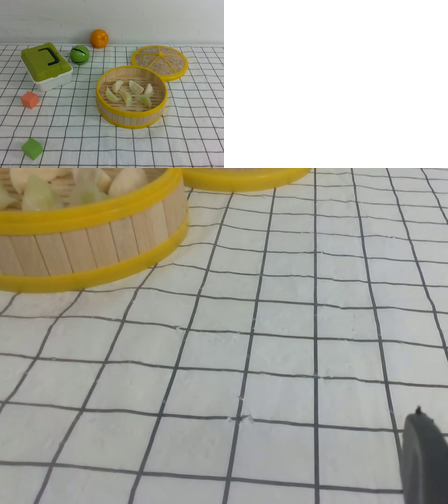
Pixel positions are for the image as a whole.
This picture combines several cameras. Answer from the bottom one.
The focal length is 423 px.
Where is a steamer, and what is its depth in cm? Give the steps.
Position in the image: (79, 242)
Edge pixels: (72, 207), (89, 286)
Size in the image = √((89 − 72)² + (286 − 207)²) = 81 px
Physical size ≈ 6.5 cm
Distance = focal length × physical size ÷ size in the image = 423 × 6.5 ÷ 81 = 33.9 cm
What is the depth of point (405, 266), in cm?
39.2
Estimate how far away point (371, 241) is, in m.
0.42
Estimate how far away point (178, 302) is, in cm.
34.2
